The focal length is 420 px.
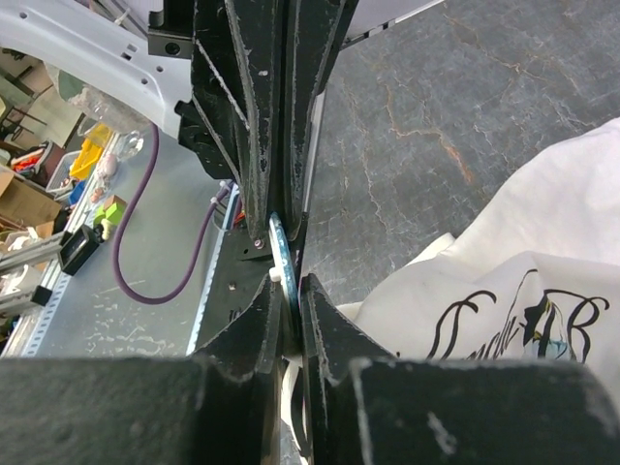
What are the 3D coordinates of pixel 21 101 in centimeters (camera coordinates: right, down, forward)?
(-328.4, -149.6, 464.3)

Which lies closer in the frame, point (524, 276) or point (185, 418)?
point (185, 418)

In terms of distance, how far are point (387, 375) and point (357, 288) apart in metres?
0.34

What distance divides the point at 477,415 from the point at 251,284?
410 millimetres

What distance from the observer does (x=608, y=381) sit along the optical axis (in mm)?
238

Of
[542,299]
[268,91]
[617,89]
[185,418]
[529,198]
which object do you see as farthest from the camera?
[617,89]

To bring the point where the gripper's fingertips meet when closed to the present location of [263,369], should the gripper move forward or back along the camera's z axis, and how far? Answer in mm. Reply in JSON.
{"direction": "back", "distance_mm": 80}

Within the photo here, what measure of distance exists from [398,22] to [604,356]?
0.46 metres

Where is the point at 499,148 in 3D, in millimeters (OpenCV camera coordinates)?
(162, -72, 361)

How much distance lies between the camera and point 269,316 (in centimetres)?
10.1

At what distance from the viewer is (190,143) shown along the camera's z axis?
0.41m

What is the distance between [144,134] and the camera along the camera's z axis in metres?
0.81

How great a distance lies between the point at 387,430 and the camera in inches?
1.29

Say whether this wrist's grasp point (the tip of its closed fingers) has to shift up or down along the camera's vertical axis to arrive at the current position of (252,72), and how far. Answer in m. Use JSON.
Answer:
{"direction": "up", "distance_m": 0.066}

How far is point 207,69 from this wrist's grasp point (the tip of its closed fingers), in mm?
92

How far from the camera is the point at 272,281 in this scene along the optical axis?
0.13 meters

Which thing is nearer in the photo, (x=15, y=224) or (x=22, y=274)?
(x=22, y=274)

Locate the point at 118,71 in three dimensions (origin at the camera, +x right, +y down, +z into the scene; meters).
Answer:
(-0.170, -0.143, 0.366)

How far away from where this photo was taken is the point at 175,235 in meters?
0.57

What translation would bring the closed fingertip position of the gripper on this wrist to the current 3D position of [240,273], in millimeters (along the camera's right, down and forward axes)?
(-69, 27, 301)

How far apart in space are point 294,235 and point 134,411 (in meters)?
0.11

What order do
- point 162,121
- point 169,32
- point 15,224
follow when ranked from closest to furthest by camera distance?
point 169,32 → point 162,121 → point 15,224

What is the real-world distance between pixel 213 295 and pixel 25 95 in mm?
5572

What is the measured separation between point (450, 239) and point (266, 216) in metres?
0.24

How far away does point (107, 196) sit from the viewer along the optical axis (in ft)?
2.51

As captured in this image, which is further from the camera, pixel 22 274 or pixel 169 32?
pixel 22 274

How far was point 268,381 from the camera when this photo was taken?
0.07m
